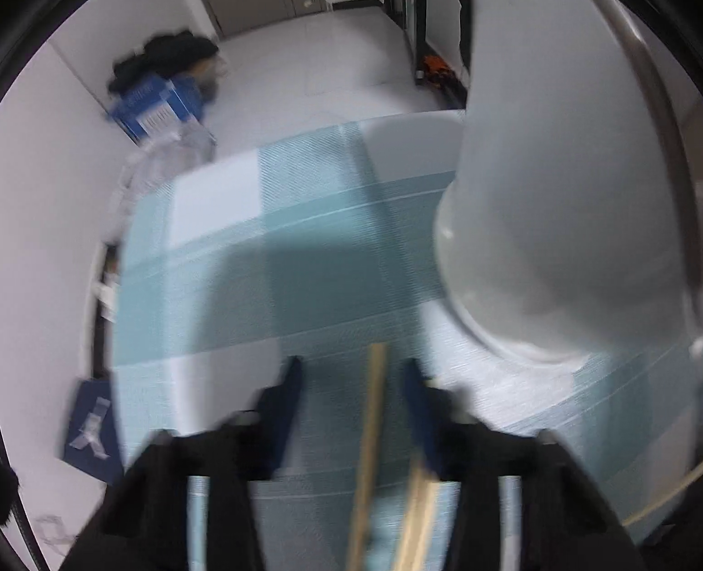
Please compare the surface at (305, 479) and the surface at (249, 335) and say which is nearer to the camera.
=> surface at (305, 479)
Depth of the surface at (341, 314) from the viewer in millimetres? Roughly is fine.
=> 149
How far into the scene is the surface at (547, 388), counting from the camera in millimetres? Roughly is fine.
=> 125
